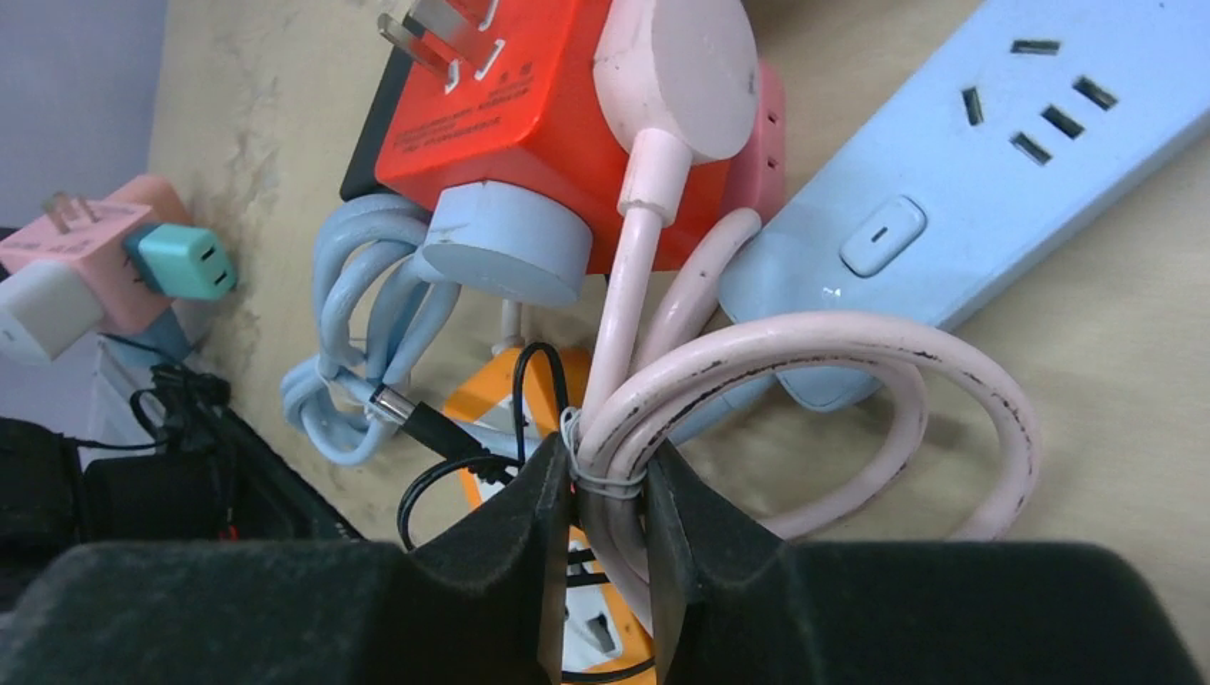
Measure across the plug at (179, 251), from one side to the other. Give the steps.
True span ~ 4.3 cm
Opposite edges: (177, 297), (181, 225)
Span in the image = sqrt((181 - 177)**2 + (297 - 225)**2) = 72 px
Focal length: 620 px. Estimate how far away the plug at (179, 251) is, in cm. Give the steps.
Depth = focal length * true span / span in the image = 620 * 4.3 / 72 = 37.0 cm
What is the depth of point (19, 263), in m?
0.345
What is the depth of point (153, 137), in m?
0.500
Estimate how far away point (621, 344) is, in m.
0.115
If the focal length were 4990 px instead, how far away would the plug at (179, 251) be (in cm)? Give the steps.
Depth = focal length * true span / span in the image = 4990 * 4.3 / 72 = 298.0 cm
